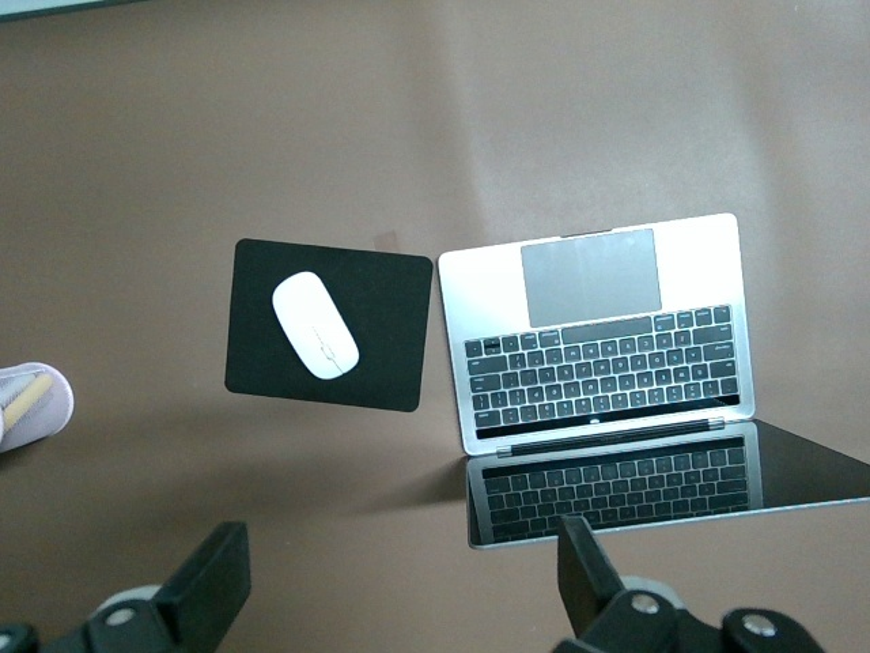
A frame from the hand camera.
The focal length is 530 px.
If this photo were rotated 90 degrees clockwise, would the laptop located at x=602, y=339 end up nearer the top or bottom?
bottom

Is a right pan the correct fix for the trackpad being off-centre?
yes

